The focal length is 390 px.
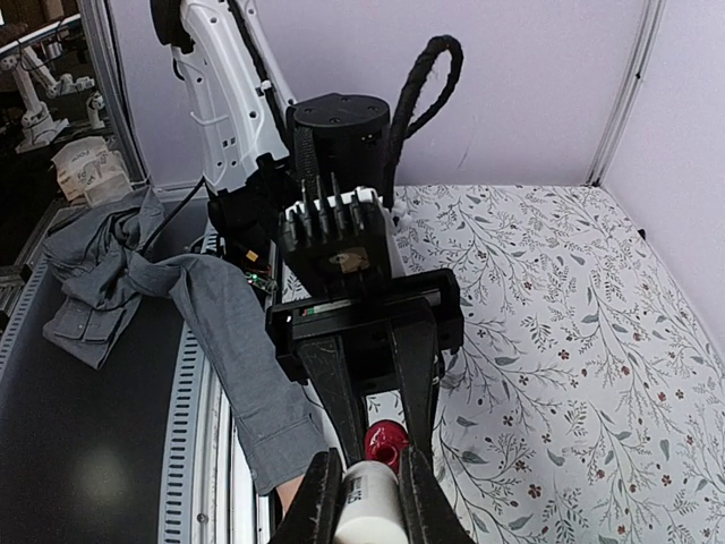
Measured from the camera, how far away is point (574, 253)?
618 mm

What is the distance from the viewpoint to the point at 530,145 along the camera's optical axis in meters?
0.757

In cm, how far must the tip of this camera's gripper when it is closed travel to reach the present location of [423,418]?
6.5

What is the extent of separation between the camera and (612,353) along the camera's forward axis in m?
0.476

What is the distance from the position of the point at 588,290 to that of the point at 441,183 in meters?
0.393

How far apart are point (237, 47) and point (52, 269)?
53.7cm

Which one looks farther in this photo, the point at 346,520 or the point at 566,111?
the point at 566,111

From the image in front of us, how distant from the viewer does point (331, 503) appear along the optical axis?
6.7 centimetres

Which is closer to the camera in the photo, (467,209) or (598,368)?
(598,368)

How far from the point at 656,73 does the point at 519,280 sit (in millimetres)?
540

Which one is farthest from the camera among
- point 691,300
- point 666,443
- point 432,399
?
point 691,300

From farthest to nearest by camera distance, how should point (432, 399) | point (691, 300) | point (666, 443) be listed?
point (691, 300), point (666, 443), point (432, 399)

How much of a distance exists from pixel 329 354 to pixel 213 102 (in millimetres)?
338

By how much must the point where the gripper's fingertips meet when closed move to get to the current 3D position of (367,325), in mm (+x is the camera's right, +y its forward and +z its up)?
(0, 86, 26)

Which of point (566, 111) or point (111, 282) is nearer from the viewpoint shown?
point (111, 282)

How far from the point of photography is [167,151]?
67.3 centimetres

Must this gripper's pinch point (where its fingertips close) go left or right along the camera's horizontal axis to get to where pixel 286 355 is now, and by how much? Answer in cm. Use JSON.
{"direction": "left", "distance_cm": 4.2}

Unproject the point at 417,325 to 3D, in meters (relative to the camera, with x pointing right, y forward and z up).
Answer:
(0.024, 0.173, -0.025)

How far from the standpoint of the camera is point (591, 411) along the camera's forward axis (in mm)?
417

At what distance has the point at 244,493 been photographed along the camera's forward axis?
0.353 m

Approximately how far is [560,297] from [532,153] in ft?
1.253

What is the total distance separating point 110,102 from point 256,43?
0.466m

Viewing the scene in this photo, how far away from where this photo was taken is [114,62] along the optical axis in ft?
1.654

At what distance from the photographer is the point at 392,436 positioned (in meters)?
0.151

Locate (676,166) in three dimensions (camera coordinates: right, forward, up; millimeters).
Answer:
(603, 556, 200)

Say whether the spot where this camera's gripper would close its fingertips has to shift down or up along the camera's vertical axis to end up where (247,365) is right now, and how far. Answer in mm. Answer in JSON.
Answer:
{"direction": "down", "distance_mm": 55}

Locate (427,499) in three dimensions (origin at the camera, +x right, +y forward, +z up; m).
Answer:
(0.012, 0.066, -0.045)
